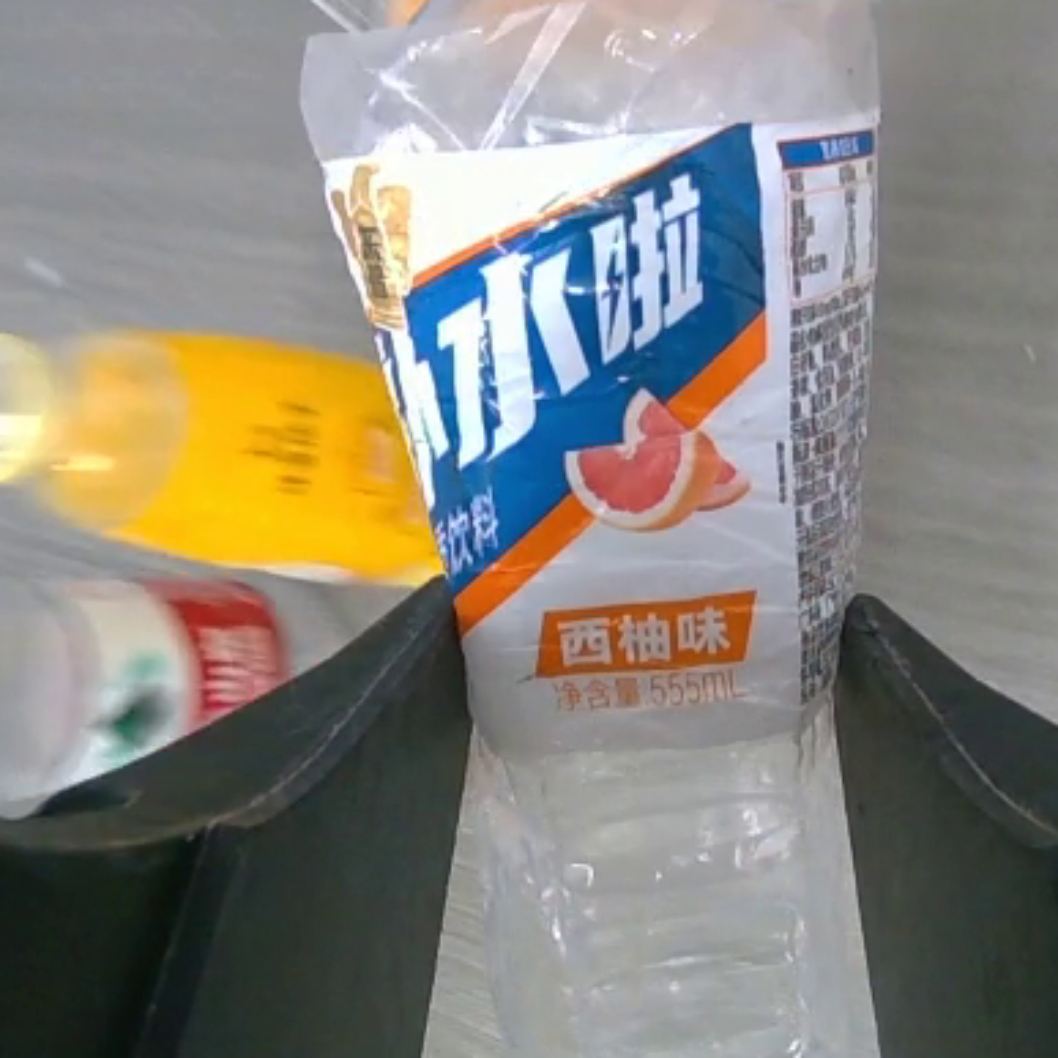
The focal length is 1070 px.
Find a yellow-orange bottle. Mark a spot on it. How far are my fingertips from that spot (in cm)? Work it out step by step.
Where the fingertips would meet: at (653, 612), depth: about 14.9 cm
Yellow-orange bottle: at (217, 449), depth: about 24.3 cm
Ahead = object depth - fingertip depth = 24.3 - 14.9 = 9.4 cm
Right of the fingertips: about -10.1 cm
Down from the fingertips: about -2.5 cm
Distance = sqrt(ahead^2 + right^2 + down^2) = sqrt(9.4^2 + (-10.1)^2 + (-2.5)^2) = 14.0 cm
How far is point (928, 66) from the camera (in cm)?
36.0
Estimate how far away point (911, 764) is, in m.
0.10
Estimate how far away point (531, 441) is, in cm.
11.4
